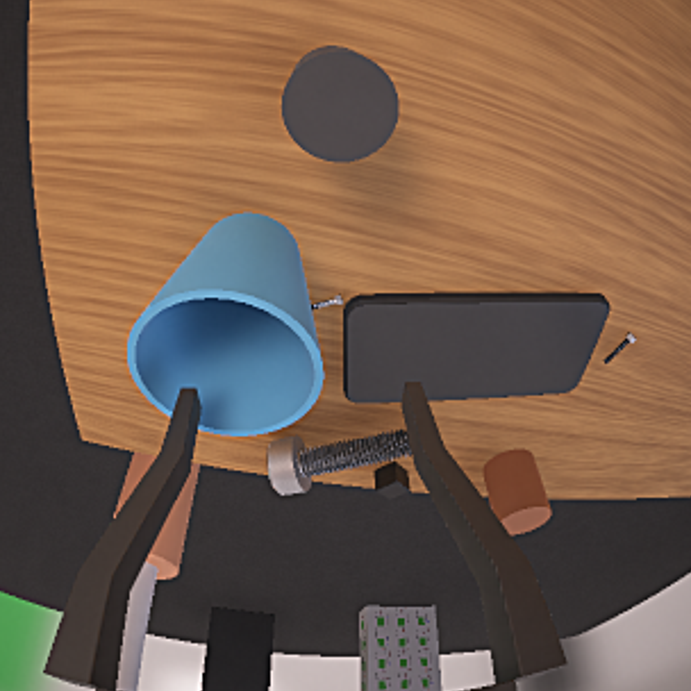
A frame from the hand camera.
<question>Let me know the depth of the phone located at (469, 344). Report lengths in centimeters.</question>
<answer>23.9cm</answer>
<question>How far into the scene is the block located at (392, 480), counting from the camera (centimeters)?</question>
<answer>31.0cm</answer>
<question>I'm wondering how far the cylinder located at (339, 105) is from the block located at (392, 480). Report lengths in centimeters.</question>
<answer>25.7cm</answer>
<question>Say which is more distant from the camera: the bolt located at (305, 462) or the cylinder located at (339, 105).</question>
<answer>the bolt</answer>
<question>Of the surface at (392, 601) and the cup located at (232, 337), which lies nearer to the camera?</question>
<answer>the cup located at (232, 337)</answer>
<question>Between the surface at (123, 419) and the surface at (467, 255), which is nearer the lens?</question>
<answer>the surface at (467, 255)</answer>
<question>Tell me whether the surface at (580, 317) is closer to the camera than the surface at (387, 62). Answer yes or no.</question>
<answer>no</answer>
